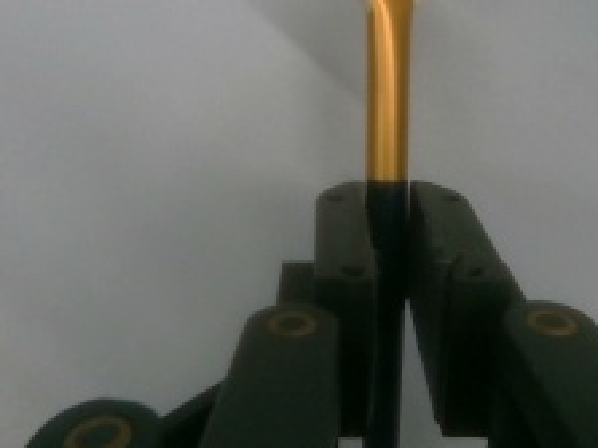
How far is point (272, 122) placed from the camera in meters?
0.128

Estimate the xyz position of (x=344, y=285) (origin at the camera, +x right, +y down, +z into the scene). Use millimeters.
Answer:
(6, 8, 73)

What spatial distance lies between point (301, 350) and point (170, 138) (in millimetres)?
79

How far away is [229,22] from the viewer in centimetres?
12.8

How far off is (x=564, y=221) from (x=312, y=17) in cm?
7.1

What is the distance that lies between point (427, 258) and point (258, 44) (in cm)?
7.0

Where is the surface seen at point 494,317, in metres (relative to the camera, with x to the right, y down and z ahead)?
(0.024, 0.012, 0.072)

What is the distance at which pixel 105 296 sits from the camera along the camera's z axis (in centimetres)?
13.2

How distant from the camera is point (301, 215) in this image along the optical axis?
0.422 ft

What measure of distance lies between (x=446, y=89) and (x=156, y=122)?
64 millimetres

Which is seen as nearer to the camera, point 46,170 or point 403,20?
point 403,20

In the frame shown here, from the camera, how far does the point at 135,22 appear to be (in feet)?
0.424

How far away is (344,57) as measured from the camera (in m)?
0.127

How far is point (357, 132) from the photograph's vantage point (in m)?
0.127

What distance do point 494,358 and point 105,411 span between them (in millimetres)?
43

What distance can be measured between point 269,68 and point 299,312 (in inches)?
2.85

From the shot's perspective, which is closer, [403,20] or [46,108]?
[403,20]

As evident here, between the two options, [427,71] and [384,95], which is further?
[427,71]

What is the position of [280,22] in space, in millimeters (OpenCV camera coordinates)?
(-4, -45, 127)

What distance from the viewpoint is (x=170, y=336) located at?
0.432 feet

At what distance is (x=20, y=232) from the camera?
133 millimetres
